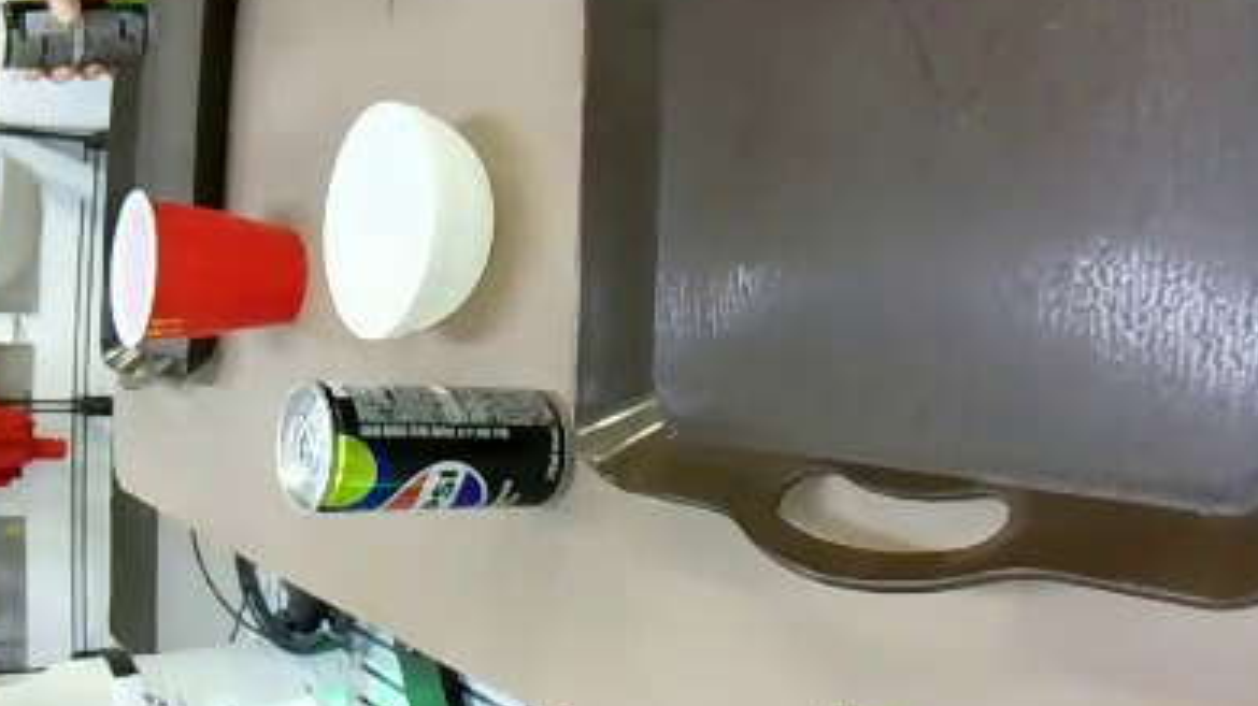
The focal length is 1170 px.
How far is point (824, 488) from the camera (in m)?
0.37
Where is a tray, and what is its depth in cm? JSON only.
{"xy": [969, 124], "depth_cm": 32.1}
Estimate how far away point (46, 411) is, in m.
3.95
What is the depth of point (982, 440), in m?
0.32
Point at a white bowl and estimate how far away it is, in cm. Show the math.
Position in the image: (411, 195)
Edge pixels: (408, 107), (408, 333)
Size in the image = 333 − 107 = 226 px
Real size ≈ 10.4 cm
Distance = focal length × real size ÷ size in the image = 1170 × 10.4 ÷ 226 = 53.8 cm
